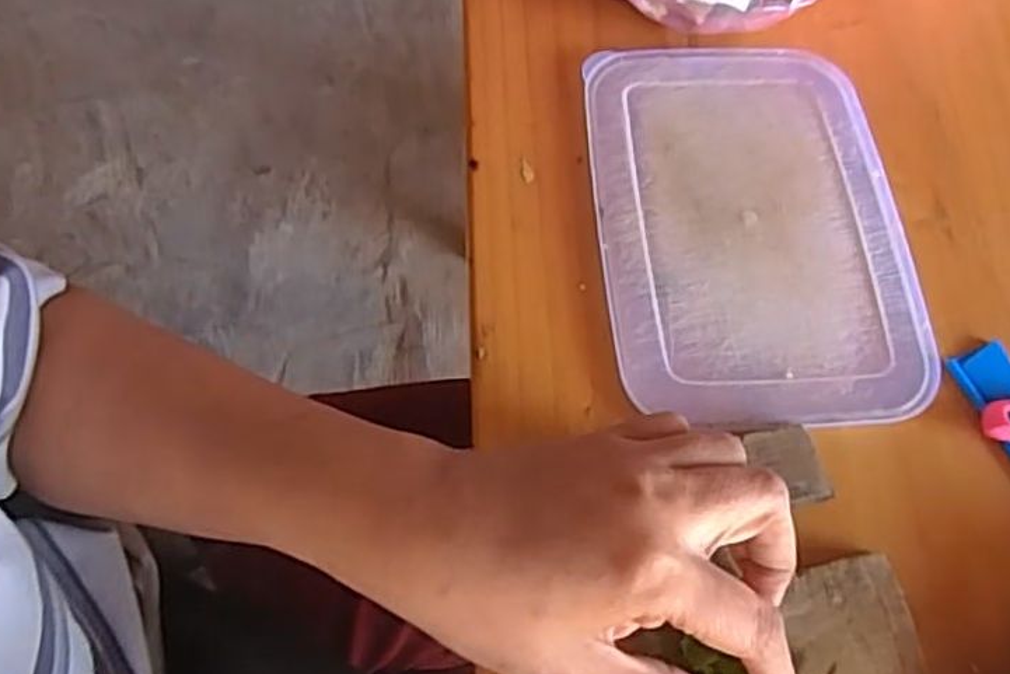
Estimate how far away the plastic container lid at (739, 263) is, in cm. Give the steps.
Endpoints: (761, 49), (761, 428)
Physical size ≈ 17.4 cm
Size in pixels = 428 - 49 = 379 px
Focal length ≈ 860 px
Distance = focal length · physical size / size in pixels = 860 · 17.4 / 379 = 39.5 cm
